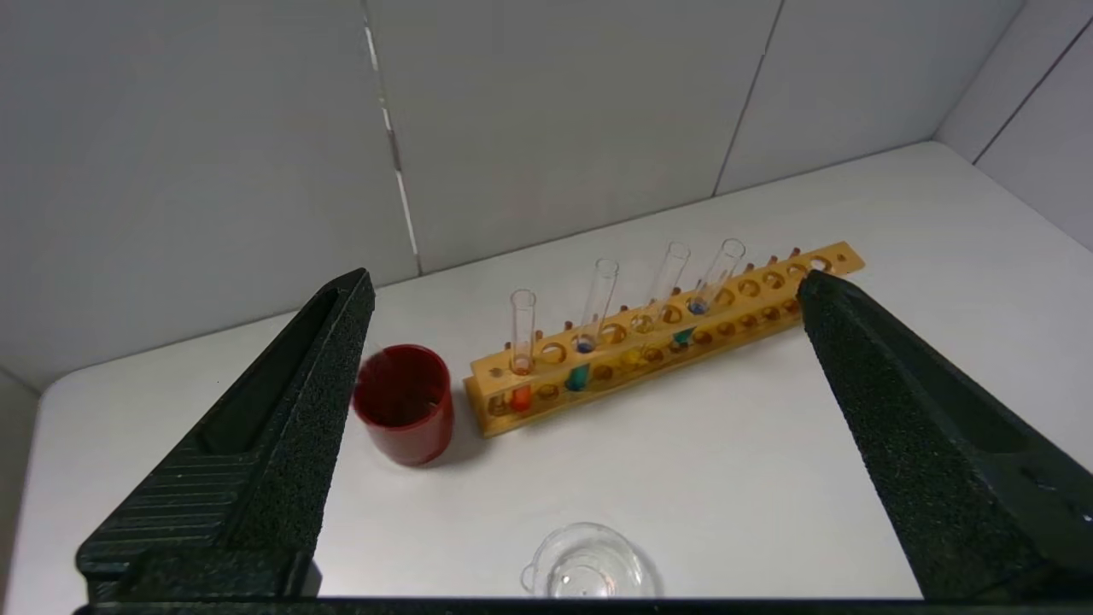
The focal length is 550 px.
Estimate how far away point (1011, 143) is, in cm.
74.1
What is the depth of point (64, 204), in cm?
42.8
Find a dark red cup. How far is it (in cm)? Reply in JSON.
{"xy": [402, 402], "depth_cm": 51.9}
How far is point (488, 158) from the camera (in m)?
0.549
